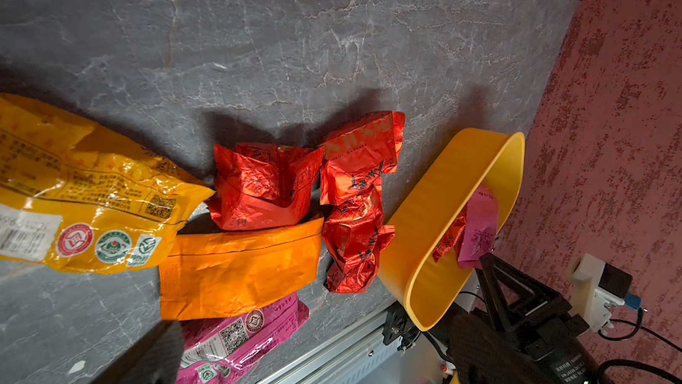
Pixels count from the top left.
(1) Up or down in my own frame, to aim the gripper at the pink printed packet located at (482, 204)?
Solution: Down
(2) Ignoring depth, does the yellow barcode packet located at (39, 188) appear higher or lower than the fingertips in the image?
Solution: Higher
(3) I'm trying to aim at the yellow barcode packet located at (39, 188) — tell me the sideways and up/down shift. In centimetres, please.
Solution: 10.8 cm to the left, 3.2 cm up
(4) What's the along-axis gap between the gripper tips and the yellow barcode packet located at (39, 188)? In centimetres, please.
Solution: Approx. 3.4 cm
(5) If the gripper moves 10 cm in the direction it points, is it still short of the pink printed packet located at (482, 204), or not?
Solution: Yes
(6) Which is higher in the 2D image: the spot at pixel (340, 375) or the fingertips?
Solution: The fingertips
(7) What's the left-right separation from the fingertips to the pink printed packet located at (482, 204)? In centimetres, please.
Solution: 22.8 cm to the right
